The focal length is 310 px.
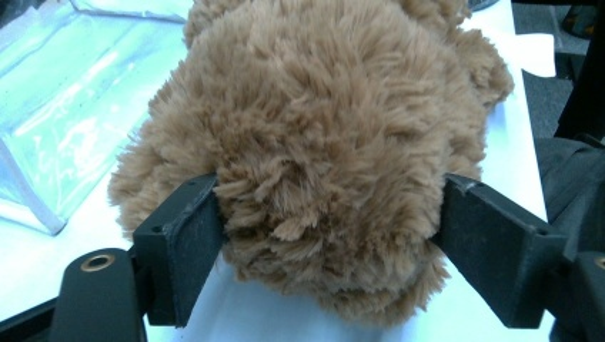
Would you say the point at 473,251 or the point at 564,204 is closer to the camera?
the point at 473,251

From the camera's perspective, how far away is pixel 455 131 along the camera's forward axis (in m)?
0.085

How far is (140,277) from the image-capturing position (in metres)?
0.061

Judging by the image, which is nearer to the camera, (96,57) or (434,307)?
(434,307)

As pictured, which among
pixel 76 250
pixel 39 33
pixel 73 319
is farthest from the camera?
pixel 39 33

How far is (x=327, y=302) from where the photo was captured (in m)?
0.099

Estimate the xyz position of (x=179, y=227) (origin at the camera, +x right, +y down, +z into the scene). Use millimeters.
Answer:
(-25, 12, 63)

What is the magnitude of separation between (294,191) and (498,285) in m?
0.053

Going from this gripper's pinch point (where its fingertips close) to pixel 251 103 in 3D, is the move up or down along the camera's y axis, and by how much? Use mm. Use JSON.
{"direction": "up", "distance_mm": 24}

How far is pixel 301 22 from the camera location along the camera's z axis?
77 mm

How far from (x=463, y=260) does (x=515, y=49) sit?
26.5cm

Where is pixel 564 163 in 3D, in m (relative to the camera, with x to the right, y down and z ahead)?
(0.288, -0.009, 0.338)

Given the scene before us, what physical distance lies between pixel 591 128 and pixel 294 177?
0.555m

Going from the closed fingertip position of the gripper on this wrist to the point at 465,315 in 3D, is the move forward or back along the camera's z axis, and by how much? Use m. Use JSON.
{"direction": "forward", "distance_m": 0.041}

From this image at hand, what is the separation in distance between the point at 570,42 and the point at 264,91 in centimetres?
170.6

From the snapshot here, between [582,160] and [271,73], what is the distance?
16.17 inches

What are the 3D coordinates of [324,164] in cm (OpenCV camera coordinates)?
(0.5, -0.1, 7.0)

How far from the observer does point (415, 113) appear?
0.243ft

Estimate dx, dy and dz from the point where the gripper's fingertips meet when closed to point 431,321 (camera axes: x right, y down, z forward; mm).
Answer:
(56, 68, 42)

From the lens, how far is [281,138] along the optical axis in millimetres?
71

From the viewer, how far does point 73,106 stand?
270 mm

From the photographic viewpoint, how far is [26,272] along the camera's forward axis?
0.187m

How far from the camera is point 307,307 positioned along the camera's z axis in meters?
0.164

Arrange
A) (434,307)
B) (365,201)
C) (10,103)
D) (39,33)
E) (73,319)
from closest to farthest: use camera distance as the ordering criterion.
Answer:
(73,319) → (365,201) → (434,307) → (10,103) → (39,33)

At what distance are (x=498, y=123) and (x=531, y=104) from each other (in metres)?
1.136

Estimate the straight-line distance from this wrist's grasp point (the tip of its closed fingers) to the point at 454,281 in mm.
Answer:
102

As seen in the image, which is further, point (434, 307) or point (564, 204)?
point (564, 204)
